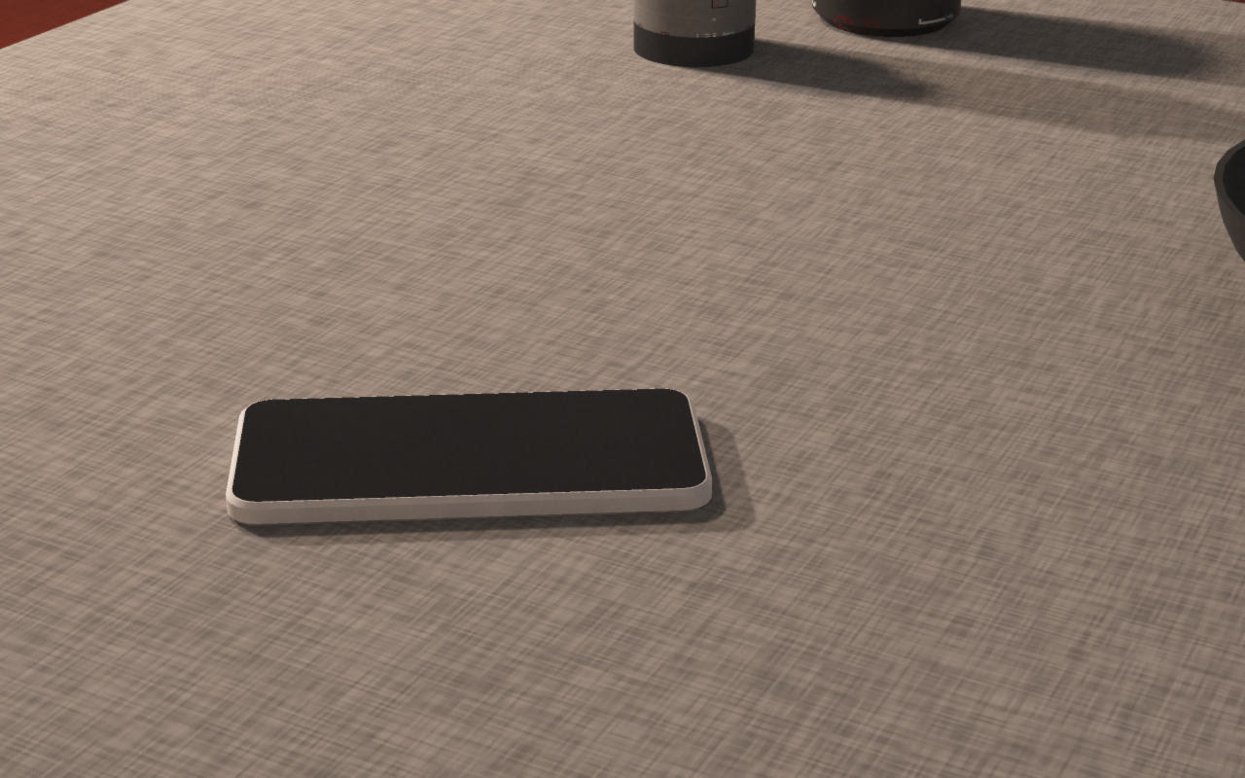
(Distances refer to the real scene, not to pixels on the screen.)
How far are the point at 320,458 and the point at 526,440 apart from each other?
64 mm

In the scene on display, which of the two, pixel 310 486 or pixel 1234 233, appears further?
pixel 1234 233

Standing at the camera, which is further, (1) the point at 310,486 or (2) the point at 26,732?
(1) the point at 310,486

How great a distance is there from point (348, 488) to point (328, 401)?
59mm

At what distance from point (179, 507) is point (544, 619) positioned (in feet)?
0.42

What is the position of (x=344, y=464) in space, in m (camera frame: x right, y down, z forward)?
(-0.085, 0.023, 0.653)

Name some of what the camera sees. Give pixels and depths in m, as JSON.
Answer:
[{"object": "phone", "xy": [467, 457], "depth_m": 0.657}]

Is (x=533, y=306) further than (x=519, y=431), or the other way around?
(x=533, y=306)

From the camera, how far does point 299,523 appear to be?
63.5 centimetres

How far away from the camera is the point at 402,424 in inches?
26.64

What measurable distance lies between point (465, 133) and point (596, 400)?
28.4 cm

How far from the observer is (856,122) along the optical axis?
3.160 feet

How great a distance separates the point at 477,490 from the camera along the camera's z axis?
0.64 meters

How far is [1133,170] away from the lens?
91.1cm

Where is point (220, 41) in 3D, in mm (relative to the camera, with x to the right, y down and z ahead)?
(-201, -174, 1063)

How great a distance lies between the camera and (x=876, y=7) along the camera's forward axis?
1.07 m

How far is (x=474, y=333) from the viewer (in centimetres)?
75.8

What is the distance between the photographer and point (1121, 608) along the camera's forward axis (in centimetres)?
59.9
